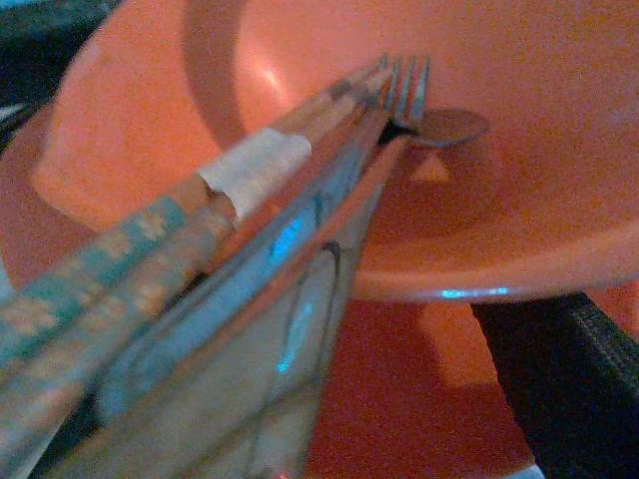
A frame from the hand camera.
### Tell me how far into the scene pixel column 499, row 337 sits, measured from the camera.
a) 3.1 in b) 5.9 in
a

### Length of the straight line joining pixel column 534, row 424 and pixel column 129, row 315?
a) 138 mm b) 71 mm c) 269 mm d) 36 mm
b

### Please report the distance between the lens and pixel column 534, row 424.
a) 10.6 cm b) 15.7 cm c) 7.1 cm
c

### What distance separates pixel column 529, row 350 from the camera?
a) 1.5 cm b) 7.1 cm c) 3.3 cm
b

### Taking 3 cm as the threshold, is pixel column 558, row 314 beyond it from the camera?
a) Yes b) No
a

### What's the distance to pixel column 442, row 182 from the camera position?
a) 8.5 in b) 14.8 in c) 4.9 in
c

